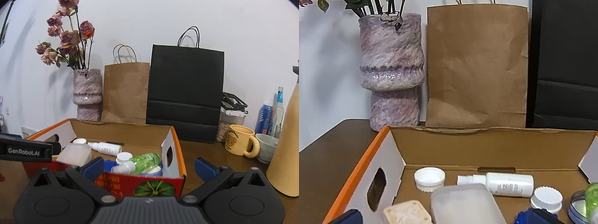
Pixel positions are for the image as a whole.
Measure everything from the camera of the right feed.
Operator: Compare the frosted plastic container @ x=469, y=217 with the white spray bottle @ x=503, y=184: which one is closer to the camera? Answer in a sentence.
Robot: Out of the frosted plastic container @ x=469, y=217 and the white spray bottle @ x=503, y=184, closest to the camera is the frosted plastic container.
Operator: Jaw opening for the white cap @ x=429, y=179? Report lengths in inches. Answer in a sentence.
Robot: The real-world width of the white cap @ x=429, y=179 is close to 1.5 inches.
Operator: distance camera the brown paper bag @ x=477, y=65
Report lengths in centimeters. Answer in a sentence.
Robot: The brown paper bag @ x=477, y=65 appears at a camera distance of 48.9 centimeters.
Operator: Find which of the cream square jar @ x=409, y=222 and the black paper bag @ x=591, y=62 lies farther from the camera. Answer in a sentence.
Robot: Between the black paper bag @ x=591, y=62 and the cream square jar @ x=409, y=222, the one that lies farther from the camera is the black paper bag.
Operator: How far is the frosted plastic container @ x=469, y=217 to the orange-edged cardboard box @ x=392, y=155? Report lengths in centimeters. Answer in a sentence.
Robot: The distance separating the frosted plastic container @ x=469, y=217 and the orange-edged cardboard box @ x=392, y=155 is roughly 15.8 centimeters.
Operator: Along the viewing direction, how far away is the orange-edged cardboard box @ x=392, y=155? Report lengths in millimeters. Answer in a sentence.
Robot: The z-distance from the camera to the orange-edged cardboard box @ x=392, y=155 is 350 millimeters.
